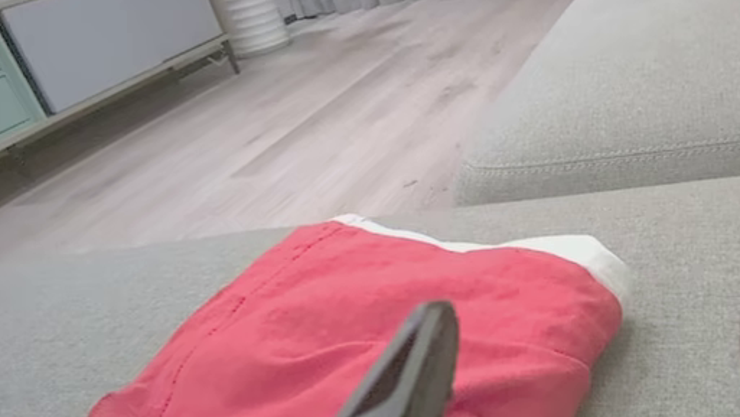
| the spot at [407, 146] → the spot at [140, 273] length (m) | 1.34 |
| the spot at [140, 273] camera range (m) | 0.53 |
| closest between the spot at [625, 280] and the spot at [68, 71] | spot at [625, 280] |
